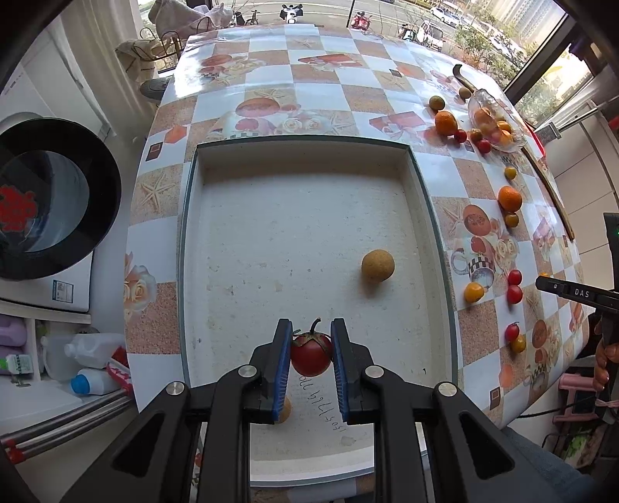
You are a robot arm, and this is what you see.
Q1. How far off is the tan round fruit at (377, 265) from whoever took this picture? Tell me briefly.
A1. 18.0cm from the camera.

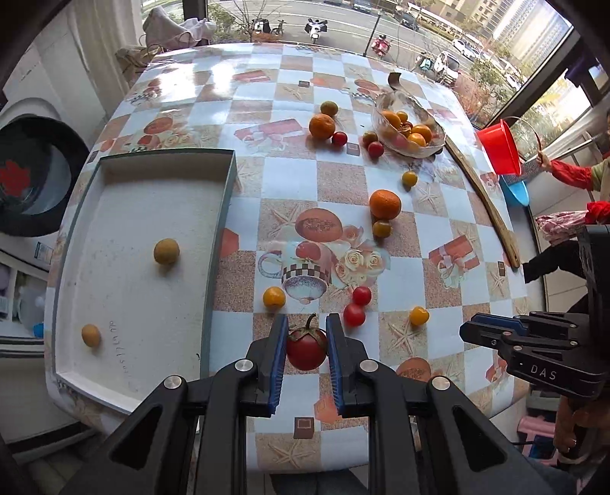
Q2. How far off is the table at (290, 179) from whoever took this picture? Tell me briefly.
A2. 27.2cm from the camera.

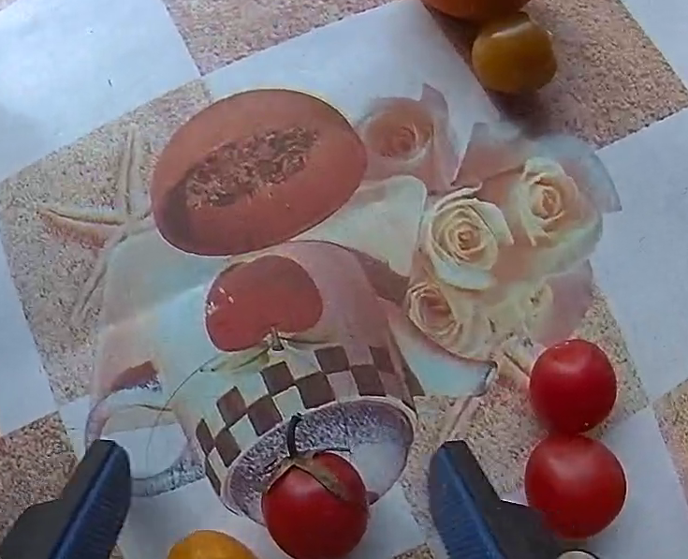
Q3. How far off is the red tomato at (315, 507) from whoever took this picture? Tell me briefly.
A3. 10.5cm from the camera.

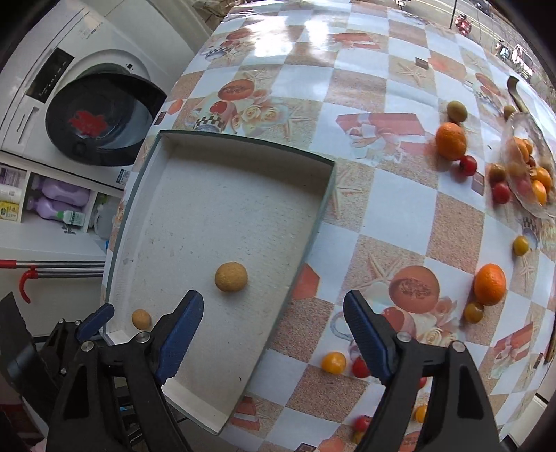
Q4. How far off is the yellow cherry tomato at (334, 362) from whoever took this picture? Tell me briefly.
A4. 15.1cm from the camera.

